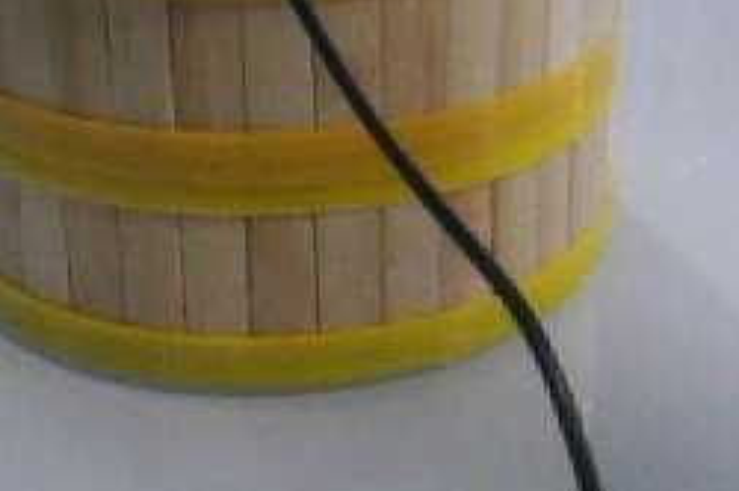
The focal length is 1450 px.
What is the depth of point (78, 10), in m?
0.367
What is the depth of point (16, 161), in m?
0.398
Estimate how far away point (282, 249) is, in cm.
38.5
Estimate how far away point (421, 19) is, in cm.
37.0
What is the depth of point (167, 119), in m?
0.372
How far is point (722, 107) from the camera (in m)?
0.579
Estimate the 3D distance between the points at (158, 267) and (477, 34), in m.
0.105
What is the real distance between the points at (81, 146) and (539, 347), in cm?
14.6
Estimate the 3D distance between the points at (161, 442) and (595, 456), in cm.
11.5
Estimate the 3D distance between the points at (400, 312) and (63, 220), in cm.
9.5
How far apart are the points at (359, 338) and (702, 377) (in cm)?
9.9
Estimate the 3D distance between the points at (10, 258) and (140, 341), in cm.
4.9
